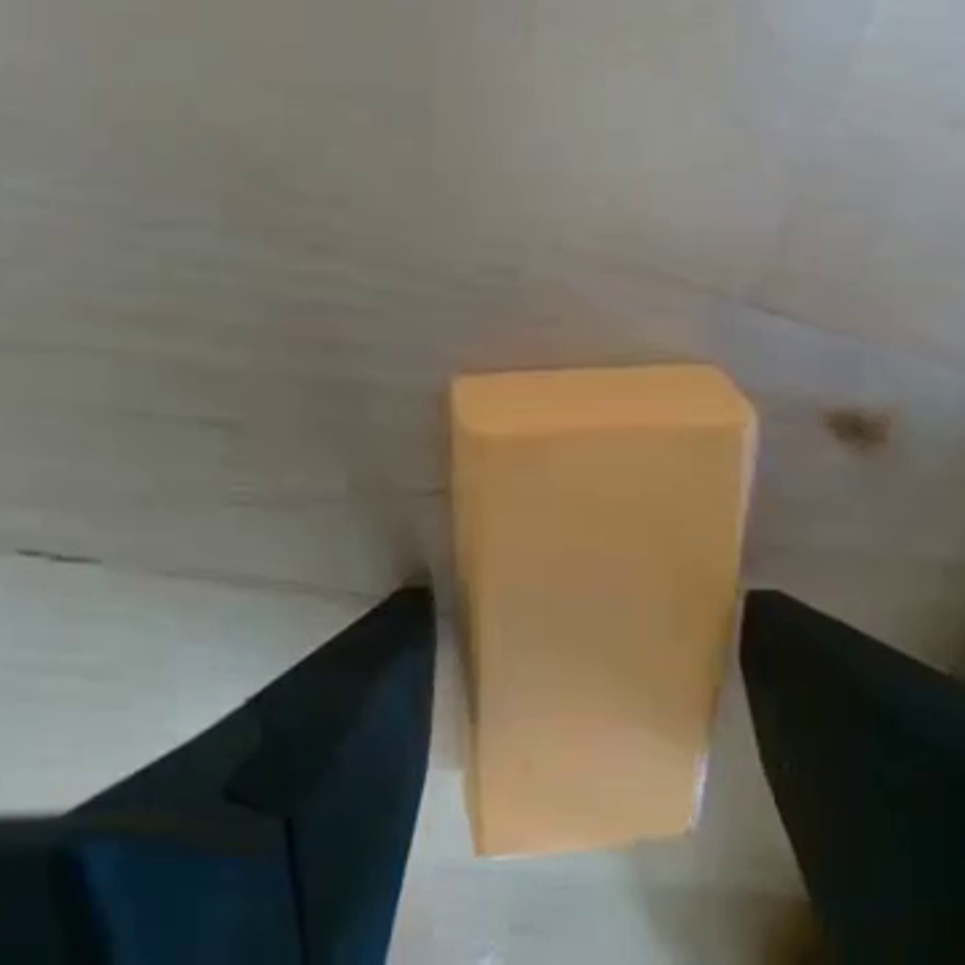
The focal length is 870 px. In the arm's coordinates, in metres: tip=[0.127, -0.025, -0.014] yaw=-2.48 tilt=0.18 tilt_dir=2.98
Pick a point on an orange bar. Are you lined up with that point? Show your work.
Orange bar: at (596, 604)
Where the gripper would land: (599, 627)
Gap right in the picture ≈ -0.003 m
Gap up in the picture ≈ 0.012 m
Picture right, in the arm's axes = (cos(yaw), sin(yaw)) = (cos(-2.48), sin(-2.48)) = (-0.789, -0.614)
Picture up, in the arm's axes = (-sin(yaw), cos(yaw)) = (0.614, -0.789)
Move = gap right × picture right + gap up × picture up = -0.003 × (-0.789, -0.614) + 0.012 × (0.614, -0.789) = (0.010, -0.008) m
New position = tip + move = (0.127, -0.025) + (0.010, -0.008) = (0.137, -0.033) m
Length of the move = √(0.010² + (-0.008)²) = 0.013 m
Lined up (within 0.02 m)? 0.013 < 0.02, so yes
